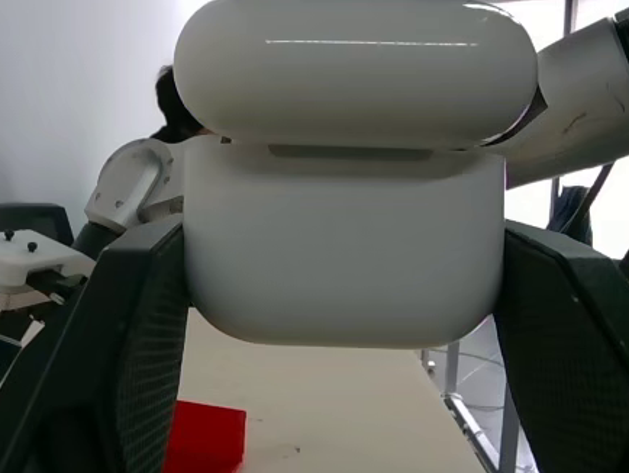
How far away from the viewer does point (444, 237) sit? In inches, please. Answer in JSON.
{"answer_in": 3.4}
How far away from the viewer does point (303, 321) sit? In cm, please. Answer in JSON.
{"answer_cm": 8.9}
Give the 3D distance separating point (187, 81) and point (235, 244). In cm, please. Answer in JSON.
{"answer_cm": 2.6}
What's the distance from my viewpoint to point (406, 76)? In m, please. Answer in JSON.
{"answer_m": 0.073}
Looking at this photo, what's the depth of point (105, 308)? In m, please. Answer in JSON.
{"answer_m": 0.067}
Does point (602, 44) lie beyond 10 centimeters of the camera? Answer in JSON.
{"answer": true}
